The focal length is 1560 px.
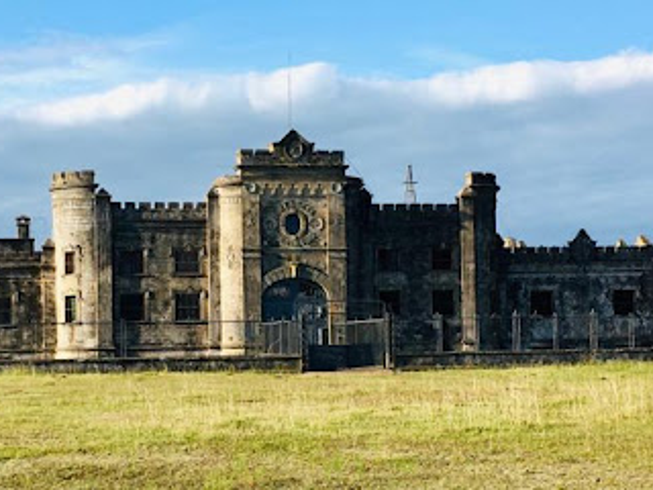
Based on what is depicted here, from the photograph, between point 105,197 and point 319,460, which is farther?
point 105,197

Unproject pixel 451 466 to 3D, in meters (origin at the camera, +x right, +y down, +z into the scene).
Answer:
(1.40, 2.48, 17.54)

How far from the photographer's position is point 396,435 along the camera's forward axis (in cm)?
2102

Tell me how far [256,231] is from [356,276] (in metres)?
4.32

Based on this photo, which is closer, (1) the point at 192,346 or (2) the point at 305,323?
(2) the point at 305,323

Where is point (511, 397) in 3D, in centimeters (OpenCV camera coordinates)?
(329, 272, 2809)

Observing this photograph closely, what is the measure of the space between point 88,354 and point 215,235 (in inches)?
254

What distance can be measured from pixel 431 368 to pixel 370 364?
225cm

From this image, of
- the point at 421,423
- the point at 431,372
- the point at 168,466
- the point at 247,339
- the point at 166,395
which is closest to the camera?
the point at 168,466

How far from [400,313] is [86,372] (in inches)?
698

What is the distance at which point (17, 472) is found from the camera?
17.3m

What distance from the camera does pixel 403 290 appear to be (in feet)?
192

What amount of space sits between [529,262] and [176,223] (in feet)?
45.4

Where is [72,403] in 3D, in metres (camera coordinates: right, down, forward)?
(-4.73, 2.95, 28.79)

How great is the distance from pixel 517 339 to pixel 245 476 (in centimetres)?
4008

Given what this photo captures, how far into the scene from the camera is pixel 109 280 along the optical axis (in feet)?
185

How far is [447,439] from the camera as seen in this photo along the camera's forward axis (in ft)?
66.9

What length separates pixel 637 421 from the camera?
22669mm

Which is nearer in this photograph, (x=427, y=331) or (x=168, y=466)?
(x=168, y=466)

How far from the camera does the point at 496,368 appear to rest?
1723 inches

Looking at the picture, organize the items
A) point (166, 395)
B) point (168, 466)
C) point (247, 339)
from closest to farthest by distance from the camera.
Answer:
1. point (168, 466)
2. point (166, 395)
3. point (247, 339)

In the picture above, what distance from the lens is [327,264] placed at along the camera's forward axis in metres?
56.6

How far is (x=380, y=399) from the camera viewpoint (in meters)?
29.1
